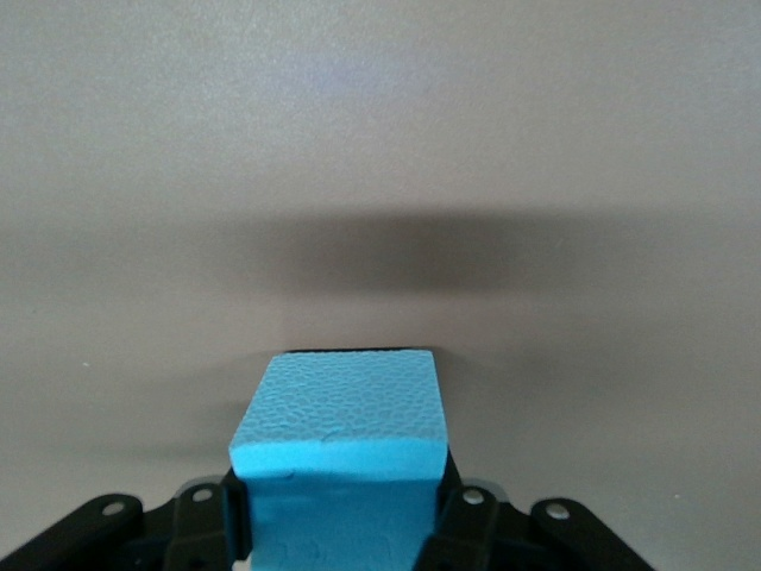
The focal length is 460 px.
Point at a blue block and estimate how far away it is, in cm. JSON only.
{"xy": [339, 446], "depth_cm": 11.8}
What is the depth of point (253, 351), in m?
0.18
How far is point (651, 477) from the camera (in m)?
0.20
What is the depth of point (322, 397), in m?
0.14
